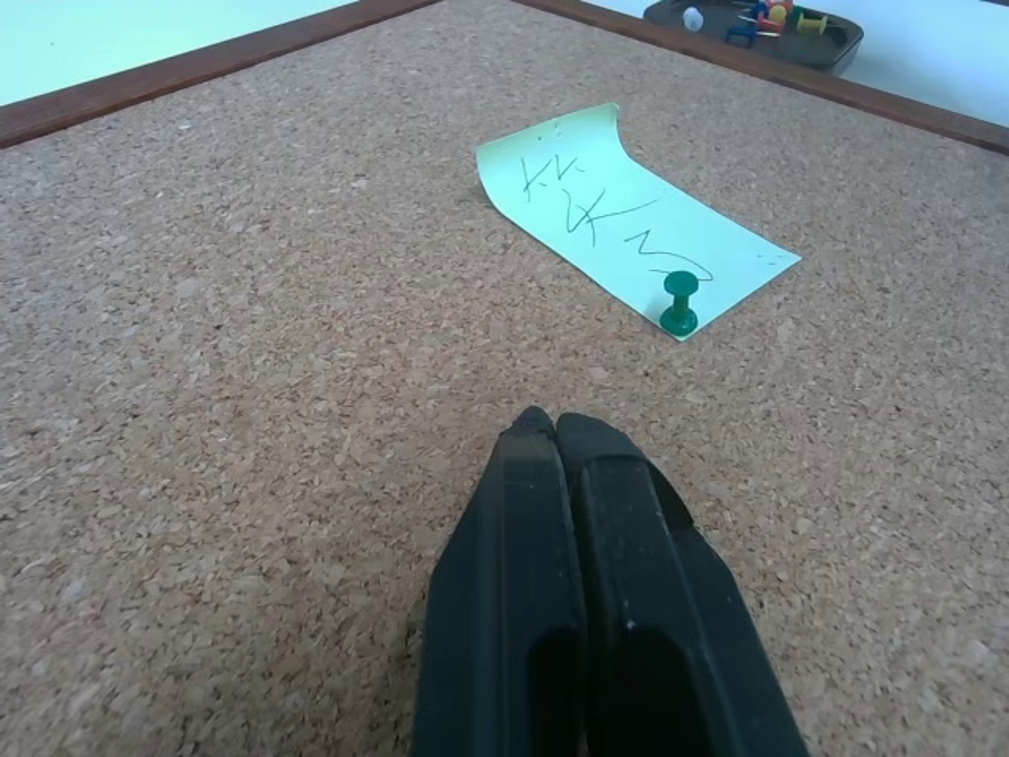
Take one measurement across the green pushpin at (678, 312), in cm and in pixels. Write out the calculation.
Physical size ≈ 1.4 cm
Opposite edges: (678, 272), (678, 336)
Size in pixels = 336 - 272 = 64 px
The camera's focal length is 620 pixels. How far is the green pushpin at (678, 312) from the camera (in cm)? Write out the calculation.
Distance = focal length * physical size / size in pixels = 620 * 1.4 / 64 = 13.6 cm
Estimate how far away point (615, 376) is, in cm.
12.3
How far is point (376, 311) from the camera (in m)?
0.130
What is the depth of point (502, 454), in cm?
8.3
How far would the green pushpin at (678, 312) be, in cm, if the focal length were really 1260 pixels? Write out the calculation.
Distance = focal length * physical size / size in pixels = 1260 * 1.4 / 64 = 27.6 cm
